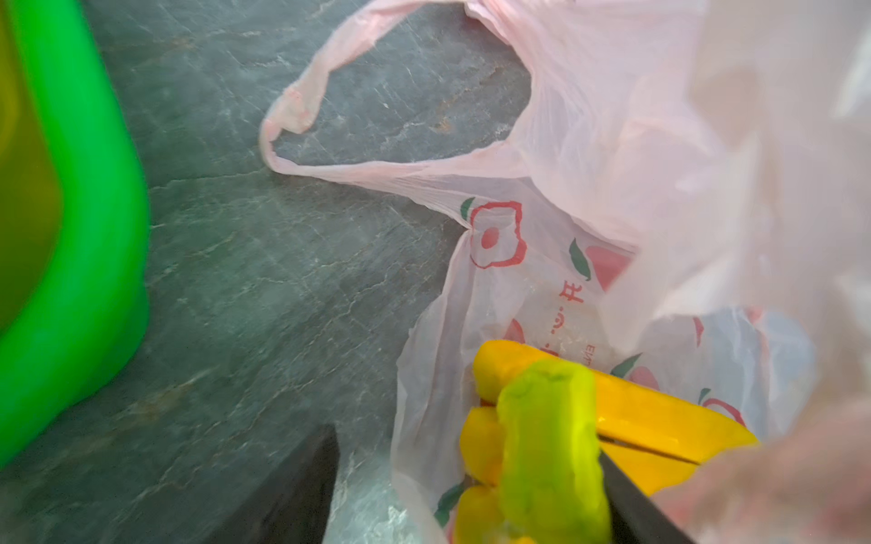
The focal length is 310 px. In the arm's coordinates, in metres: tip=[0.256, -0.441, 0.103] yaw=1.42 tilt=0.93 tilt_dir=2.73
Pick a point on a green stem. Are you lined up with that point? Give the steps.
Green stem: at (547, 434)
Spot straight below the gripper: (388, 428)
Offset right in the picture ~ 0.014 m
Offset up in the picture ~ 0.003 m
Picture right, in the arm's axes = (cos(yaw), sin(yaw)) = (cos(1.42), sin(1.42)) = (0.150, 0.989)
Picture up, in the arm's axes = (-sin(yaw), cos(yaw)) = (-0.989, 0.150)
Move = offset right * picture right + offset up * picture up = 0.014 * (0.150, 0.989) + 0.003 * (-0.989, 0.150) = (-0.001, 0.014) m
Goal = tip + move = (0.256, -0.441) + (-0.001, 0.014) = (0.255, -0.427) m
Length of the move = sqrt((-0.001)**2 + 0.014**2) = 0.014 m
Lined up (within 0.02 m)? 0.014 < 0.02, so yes
